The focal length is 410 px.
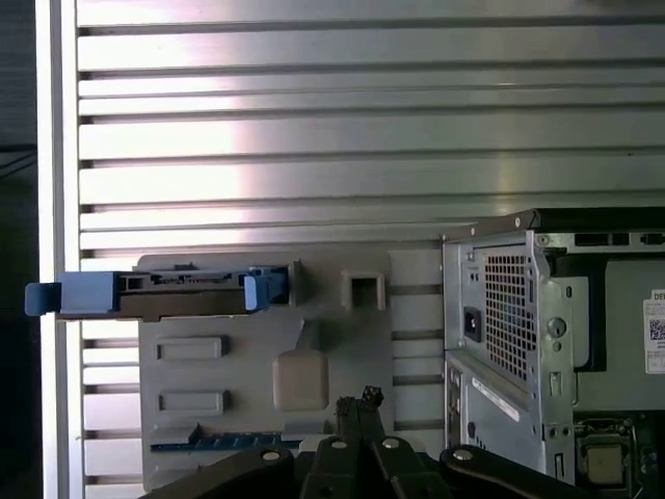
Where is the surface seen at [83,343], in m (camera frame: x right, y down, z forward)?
(-0.219, 0.078, 0.362)

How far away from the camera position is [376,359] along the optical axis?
0.357 metres

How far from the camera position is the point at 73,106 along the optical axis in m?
0.364

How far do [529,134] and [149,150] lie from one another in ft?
1.111

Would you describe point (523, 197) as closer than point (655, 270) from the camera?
No

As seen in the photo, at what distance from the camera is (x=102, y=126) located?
1.195ft

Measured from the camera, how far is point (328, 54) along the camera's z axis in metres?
0.364

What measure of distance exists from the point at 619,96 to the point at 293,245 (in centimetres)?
32.1

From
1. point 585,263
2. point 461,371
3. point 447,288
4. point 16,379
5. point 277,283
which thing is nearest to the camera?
point 585,263

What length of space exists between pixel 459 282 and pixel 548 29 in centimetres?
24.1

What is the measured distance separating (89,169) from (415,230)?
294 mm

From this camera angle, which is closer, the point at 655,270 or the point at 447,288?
the point at 655,270

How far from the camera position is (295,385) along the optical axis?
0.216 m

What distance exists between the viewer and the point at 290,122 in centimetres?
36.4

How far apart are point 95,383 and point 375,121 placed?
0.339 meters

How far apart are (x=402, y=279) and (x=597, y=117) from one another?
0.228 m

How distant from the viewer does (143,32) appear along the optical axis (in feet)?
1.200

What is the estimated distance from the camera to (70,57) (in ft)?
1.195

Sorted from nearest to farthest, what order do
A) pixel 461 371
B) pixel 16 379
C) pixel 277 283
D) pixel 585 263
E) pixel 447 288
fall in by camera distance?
1. pixel 585 263
2. pixel 277 283
3. pixel 461 371
4. pixel 447 288
5. pixel 16 379

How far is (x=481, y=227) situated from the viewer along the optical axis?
26.4 cm

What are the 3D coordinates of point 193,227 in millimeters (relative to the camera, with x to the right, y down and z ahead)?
(-121, -25, 363)

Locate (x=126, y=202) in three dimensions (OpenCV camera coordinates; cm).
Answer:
(-18.2, -4.7, 36.3)

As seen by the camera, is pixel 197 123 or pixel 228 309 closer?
pixel 228 309
